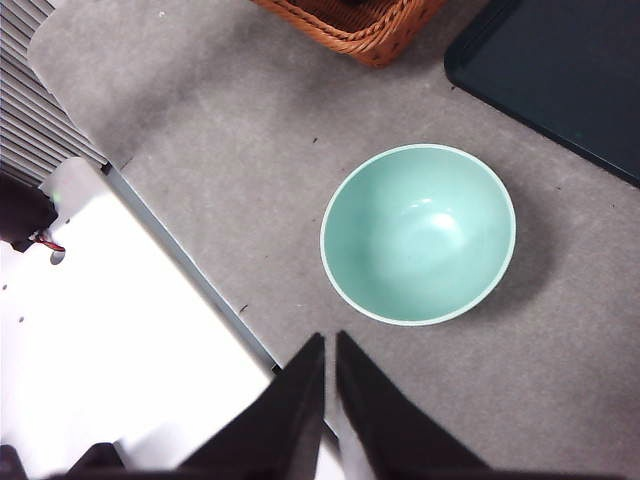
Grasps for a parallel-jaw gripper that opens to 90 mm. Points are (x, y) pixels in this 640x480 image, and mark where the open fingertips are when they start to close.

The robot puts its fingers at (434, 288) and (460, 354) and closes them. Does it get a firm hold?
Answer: Yes

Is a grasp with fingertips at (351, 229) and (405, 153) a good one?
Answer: No

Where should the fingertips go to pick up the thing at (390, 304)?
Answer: [[469, 253], [537, 263]]

